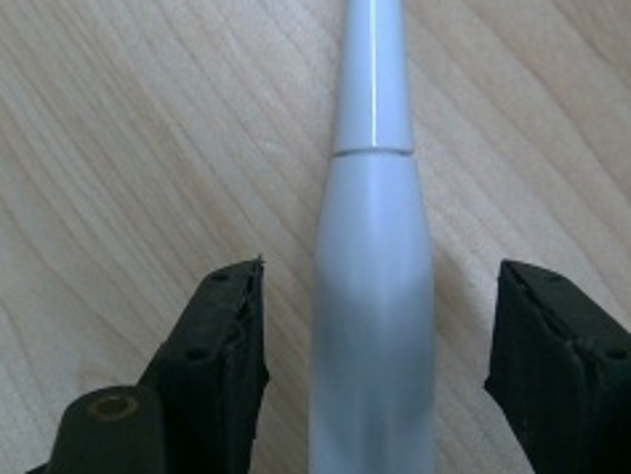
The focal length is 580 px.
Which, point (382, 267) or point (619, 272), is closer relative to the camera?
point (382, 267)

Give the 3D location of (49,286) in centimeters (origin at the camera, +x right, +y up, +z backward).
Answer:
(-5.7, -1.1, -12.6)

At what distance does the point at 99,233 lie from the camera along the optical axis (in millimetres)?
126

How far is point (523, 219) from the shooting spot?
4.92 inches

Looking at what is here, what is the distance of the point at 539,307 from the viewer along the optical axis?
0.271ft

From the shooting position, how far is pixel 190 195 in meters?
0.125

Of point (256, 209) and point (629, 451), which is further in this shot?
point (256, 209)

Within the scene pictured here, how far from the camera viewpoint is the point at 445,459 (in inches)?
4.94

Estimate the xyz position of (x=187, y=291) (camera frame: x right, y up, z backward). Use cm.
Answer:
(-2.8, -1.2, -12.6)

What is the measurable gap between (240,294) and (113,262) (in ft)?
0.164

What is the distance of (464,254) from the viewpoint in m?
0.125

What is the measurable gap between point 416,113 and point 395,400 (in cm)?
6.4

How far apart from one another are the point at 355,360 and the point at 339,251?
17mm

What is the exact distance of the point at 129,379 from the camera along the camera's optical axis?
0.126m

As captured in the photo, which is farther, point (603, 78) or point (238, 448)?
point (603, 78)

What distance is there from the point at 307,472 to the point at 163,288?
5.1 cm

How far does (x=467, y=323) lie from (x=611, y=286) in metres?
0.033

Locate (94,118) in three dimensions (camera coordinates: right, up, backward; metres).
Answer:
(-0.047, 0.025, -0.125)

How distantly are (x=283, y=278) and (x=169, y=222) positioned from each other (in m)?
0.027

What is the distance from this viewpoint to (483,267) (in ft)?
0.411

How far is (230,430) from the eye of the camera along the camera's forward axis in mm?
73
